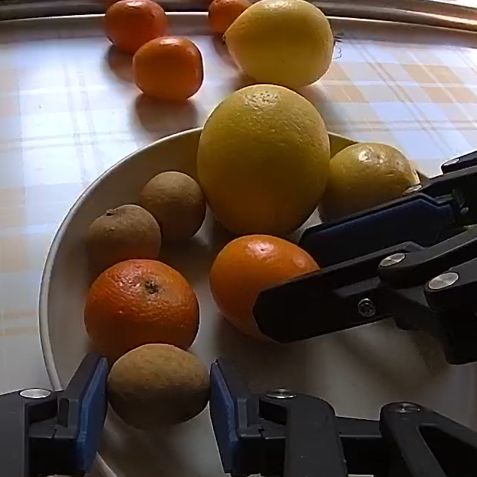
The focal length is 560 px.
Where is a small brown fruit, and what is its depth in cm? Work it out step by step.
Location: (158, 384)
Edges: (149, 344), (165, 425)
Size in the image = √((165 - 149)² + (425 - 344)²) = 83 px
Physical size ≈ 2.2 cm
Distance = focal length × physical size / size in the image = 560 × 2.2 / 83 = 14.8 cm
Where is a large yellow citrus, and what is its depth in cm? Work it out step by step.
Location: (262, 146)
Edges: (197, 159), (329, 159)
Size in the image = 329 - 197 = 132 px
Physical size ≈ 5.2 cm
Distance = focal length × physical size / size in the image = 560 × 5.2 / 132 = 22.1 cm
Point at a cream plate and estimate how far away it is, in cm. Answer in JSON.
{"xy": [171, 475], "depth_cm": 15.8}
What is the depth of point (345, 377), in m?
0.19
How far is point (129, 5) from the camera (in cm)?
31.8
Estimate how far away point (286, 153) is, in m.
0.20
